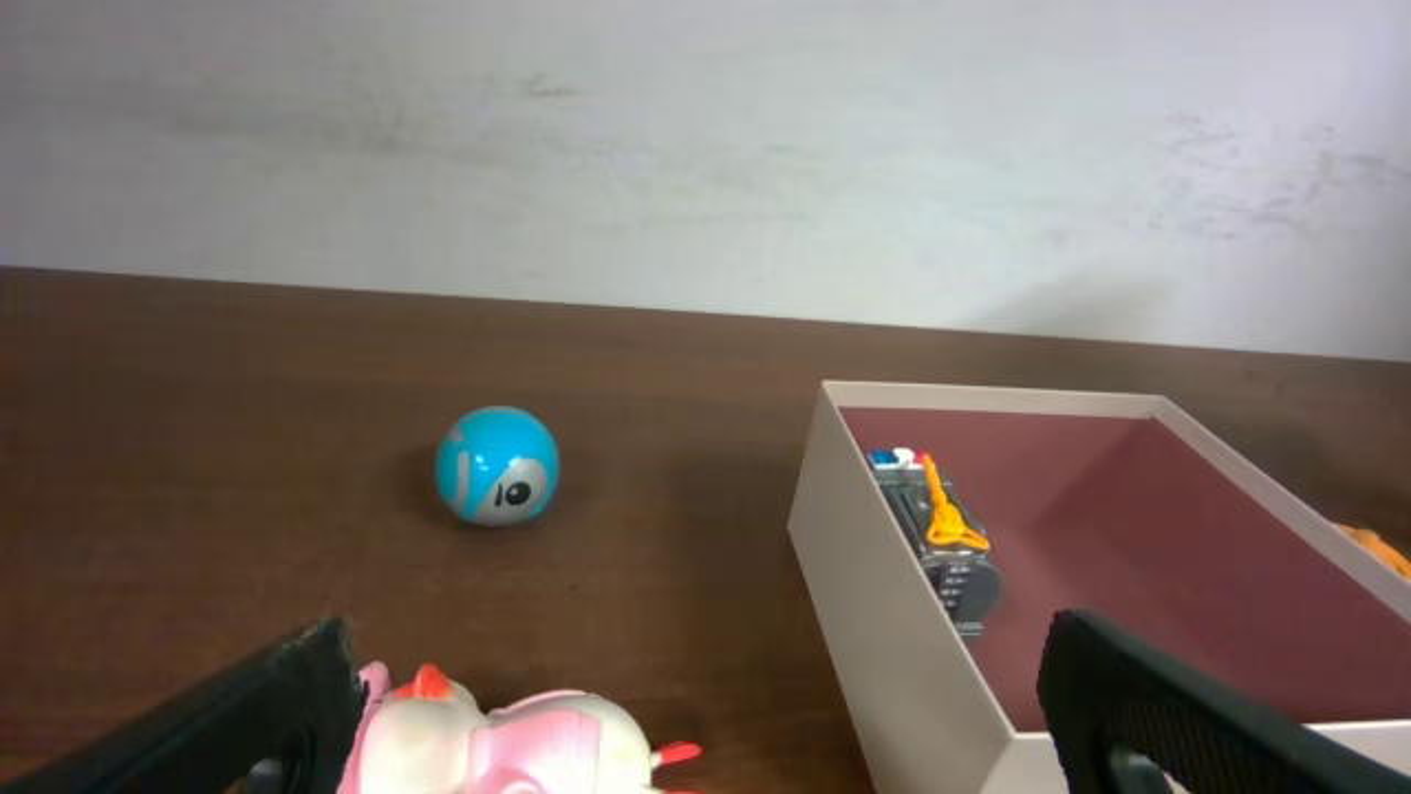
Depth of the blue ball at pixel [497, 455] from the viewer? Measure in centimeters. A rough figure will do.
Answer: 33cm.
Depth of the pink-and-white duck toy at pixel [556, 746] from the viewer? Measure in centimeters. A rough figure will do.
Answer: 21cm.
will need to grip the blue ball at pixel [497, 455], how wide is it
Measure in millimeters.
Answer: 56mm.
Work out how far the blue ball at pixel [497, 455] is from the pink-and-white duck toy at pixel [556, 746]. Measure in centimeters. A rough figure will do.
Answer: 15cm.
